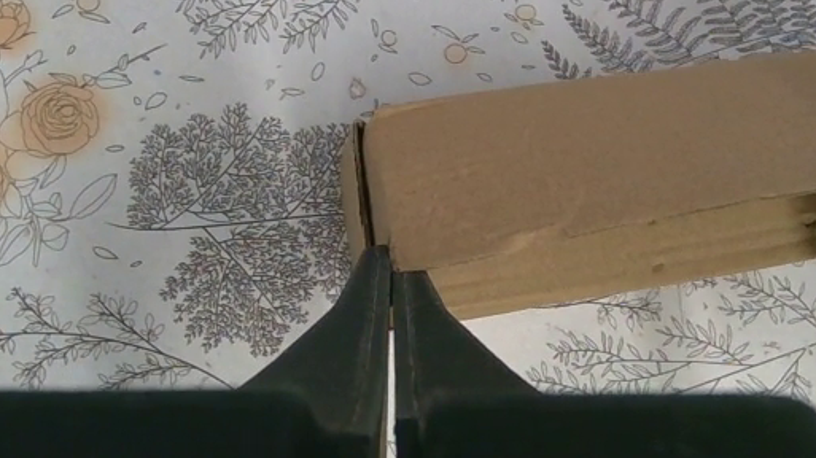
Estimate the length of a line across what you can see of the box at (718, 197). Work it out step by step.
Physical span ~ 5.7 cm
Opposite edges: (698, 65), (730, 273)
Span in the image = sqrt((730 - 698)**2 + (273 - 65)**2) = 210 px
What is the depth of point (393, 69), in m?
0.262
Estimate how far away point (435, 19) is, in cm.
26.6
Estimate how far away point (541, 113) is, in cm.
16.2
